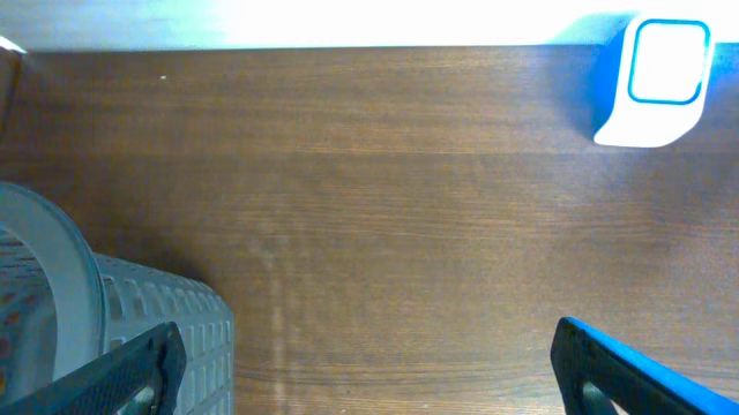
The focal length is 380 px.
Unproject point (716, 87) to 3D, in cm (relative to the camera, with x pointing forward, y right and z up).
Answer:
(46.7, 43.5, 15.3)

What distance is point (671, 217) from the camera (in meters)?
0.434

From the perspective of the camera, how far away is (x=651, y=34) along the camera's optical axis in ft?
1.277

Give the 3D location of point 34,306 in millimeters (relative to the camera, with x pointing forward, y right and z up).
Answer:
(368, -334, -97)

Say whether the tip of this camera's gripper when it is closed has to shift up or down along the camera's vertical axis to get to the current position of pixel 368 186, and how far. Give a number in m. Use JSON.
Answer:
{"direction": "up", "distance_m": 0.061}

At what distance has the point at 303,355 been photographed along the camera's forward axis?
41.9cm

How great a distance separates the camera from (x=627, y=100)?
15.63 inches

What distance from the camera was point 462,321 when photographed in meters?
0.420

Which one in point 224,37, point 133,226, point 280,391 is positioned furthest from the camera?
point 224,37

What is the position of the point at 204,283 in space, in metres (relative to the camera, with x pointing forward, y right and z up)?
(0.443, -0.196, -0.088)

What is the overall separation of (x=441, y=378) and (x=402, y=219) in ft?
0.597

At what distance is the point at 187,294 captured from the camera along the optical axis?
333 mm

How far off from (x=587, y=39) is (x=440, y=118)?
0.216 m

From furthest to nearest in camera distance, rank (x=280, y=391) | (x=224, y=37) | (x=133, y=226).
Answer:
(x=224, y=37) → (x=133, y=226) → (x=280, y=391)

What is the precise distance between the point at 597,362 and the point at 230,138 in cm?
48.0

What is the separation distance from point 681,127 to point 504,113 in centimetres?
18.6

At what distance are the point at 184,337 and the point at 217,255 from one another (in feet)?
0.551

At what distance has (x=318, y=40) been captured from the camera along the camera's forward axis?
494 mm

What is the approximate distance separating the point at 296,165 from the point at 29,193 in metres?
0.303

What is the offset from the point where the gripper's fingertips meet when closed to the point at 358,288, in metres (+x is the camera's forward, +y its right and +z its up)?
(0.338, -0.013, -0.059)

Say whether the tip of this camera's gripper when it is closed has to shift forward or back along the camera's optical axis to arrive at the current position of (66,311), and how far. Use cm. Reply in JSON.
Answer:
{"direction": "forward", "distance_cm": 7.2}

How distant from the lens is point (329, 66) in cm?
49.7

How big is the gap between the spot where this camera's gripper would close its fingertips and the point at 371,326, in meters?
0.342

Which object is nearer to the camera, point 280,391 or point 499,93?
point 280,391

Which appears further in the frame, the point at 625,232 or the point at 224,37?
the point at 224,37

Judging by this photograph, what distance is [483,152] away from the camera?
46.2 cm

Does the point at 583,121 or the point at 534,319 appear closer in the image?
the point at 534,319
